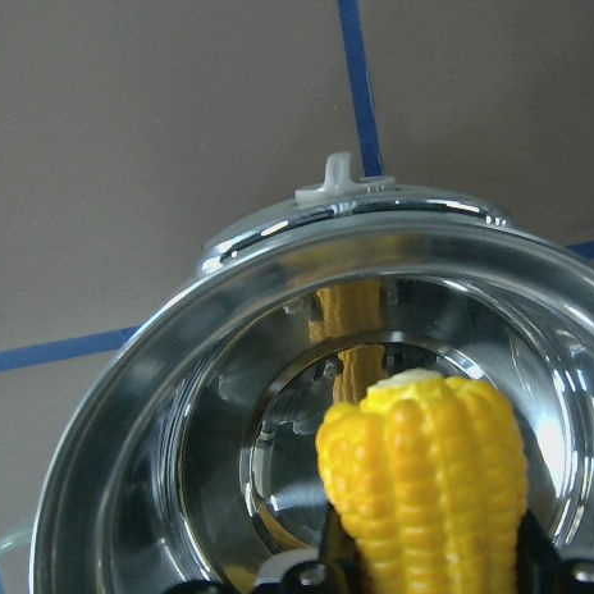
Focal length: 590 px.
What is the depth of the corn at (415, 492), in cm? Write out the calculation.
Actual size ≈ 4.5 cm
Opposite edges: (327, 492), (526, 492)
Size in the image = 526 − 327 = 199 px
Distance = focal length × actual size ÷ size in the image = 590 × 4.5 ÷ 199 = 13.3 cm
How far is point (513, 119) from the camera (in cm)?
31.5
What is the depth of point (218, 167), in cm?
30.3
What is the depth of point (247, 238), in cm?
19.7
